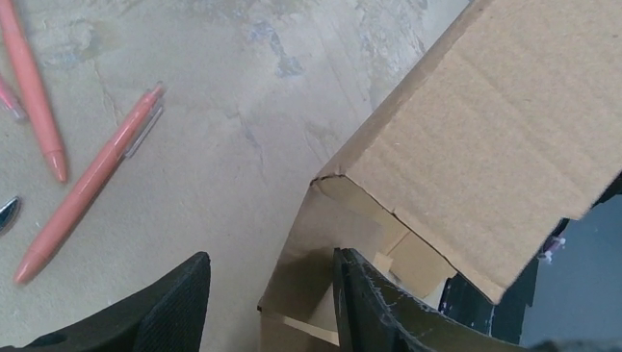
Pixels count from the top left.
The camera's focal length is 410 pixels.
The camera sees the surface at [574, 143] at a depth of 0.114 m.
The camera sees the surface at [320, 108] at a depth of 0.367 m.
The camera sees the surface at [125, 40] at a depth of 0.278 m.
